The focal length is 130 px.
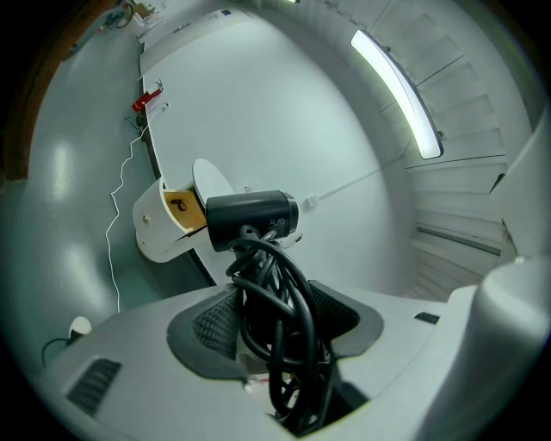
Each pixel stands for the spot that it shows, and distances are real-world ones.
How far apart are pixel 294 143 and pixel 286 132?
0.128m

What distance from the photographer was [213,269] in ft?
3.985

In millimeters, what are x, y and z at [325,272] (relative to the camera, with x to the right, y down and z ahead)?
(523, 541, 1246)

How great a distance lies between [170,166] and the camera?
1039 mm

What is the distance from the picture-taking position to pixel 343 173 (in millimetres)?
1078

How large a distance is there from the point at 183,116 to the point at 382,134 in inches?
82.17

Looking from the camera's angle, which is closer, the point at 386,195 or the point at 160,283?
the point at 160,283

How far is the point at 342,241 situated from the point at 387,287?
114.1cm

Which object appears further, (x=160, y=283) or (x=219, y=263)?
(x=219, y=263)

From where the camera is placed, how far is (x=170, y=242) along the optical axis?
43.8 centimetres

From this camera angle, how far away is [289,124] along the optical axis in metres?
0.998

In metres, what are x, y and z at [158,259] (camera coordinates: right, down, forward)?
(-0.856, 0.290, 0.752)

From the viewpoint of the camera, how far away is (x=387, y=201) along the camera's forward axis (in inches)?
44.33

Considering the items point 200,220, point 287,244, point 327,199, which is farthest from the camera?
point 327,199

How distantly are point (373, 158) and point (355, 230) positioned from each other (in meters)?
0.763

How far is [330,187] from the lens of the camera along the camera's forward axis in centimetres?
109.9

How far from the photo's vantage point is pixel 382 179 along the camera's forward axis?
108.5 centimetres

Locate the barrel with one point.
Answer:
(250, 219)
